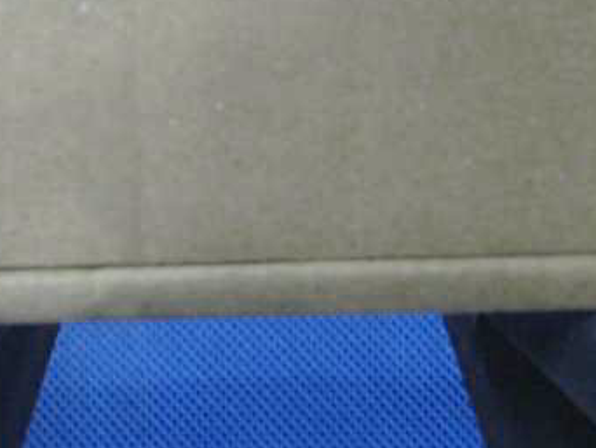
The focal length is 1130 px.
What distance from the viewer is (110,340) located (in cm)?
18.7

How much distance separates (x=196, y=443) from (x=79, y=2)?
0.123 metres

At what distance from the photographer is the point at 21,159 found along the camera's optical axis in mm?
89

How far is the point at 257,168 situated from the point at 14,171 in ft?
0.064

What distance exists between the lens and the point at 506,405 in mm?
125

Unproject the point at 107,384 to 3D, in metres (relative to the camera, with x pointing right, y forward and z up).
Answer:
(-0.032, 0.190, -0.027)

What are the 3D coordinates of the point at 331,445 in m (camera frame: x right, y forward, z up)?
(0.006, 0.194, -0.037)

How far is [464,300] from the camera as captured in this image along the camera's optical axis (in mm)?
95

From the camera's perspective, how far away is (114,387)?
0.190m

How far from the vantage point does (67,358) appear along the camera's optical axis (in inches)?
7.39

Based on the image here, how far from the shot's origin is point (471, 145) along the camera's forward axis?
9.0 cm

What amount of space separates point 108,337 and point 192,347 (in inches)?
0.55

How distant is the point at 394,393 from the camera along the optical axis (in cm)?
19.3

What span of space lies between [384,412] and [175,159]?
0.113 meters

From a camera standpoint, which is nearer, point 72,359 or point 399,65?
point 399,65

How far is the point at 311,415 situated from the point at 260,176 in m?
0.109

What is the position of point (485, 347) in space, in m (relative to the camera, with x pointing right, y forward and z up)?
(0.022, 0.133, -0.014)

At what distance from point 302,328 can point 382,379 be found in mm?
16

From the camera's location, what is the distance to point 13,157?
89mm
